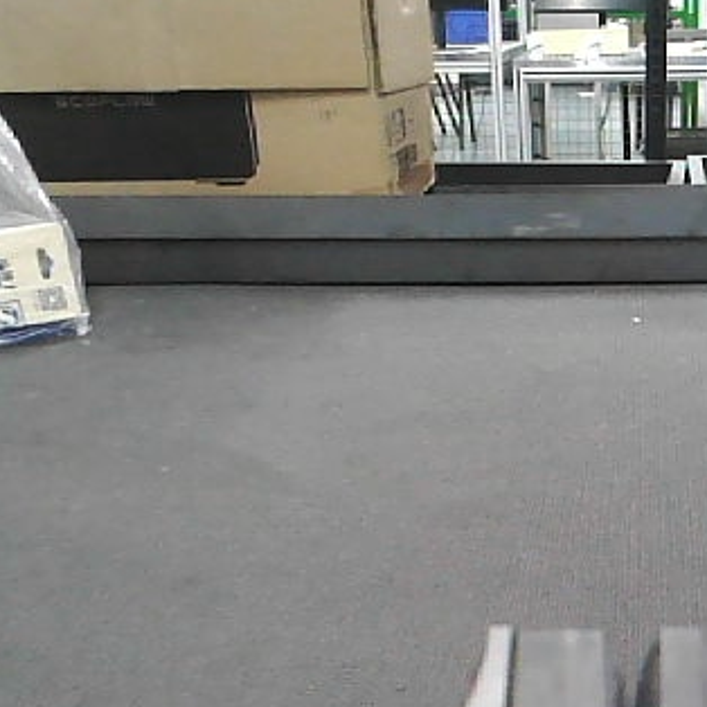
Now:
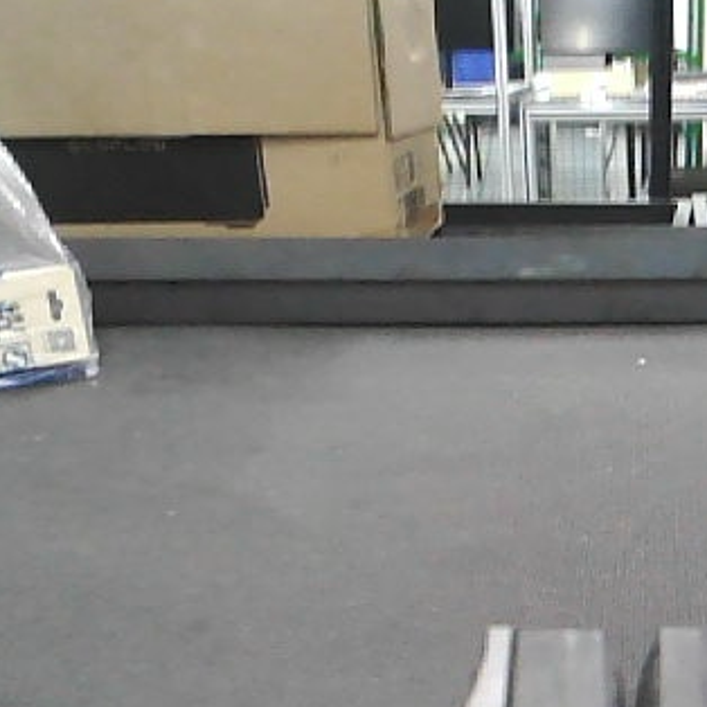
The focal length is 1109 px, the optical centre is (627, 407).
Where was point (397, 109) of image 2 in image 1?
[388, 63]
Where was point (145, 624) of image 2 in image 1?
[139, 577]
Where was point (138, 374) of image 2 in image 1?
[129, 333]
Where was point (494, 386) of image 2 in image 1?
[488, 343]
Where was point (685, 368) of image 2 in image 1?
[680, 325]
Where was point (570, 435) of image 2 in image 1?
[565, 391]
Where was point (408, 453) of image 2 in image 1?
[402, 409]
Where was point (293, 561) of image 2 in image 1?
[287, 515]
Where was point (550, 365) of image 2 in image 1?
[544, 323]
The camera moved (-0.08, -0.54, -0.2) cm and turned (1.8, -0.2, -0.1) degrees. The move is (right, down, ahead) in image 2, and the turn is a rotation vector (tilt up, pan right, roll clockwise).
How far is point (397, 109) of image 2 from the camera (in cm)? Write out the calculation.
Match in image 1: (388, 63)
Lens distortion: small
With the camera's turn undone = (388, 63) rotated by (-1.8, 0.2, 0.1) degrees = (395, 101)
Shift in y = 101 − 109 = -8 px, too small to triangulate
Estimated depth ≈ 95.0 cm
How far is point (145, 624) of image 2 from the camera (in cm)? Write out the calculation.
Match in image 1: (139, 577)
Lens distortion: small
With the camera's turn undone = (139, 577) rotated by (-1.8, 0.2, 0.1) degrees = (141, 612)
Shift in y = 612 − 624 = -12 px
Pixels from centre = 612 − 407 = 205 px
Depth = (focal length × move down − pixels from centre × move ahead) ÷ shift = (1109 × (-0.54) − 205 × (-0.2)) ÷ (-12) = (-598.86 − (-41)) ÷ (-12) = -557.86 ÷ (-12) = 46.5 cm
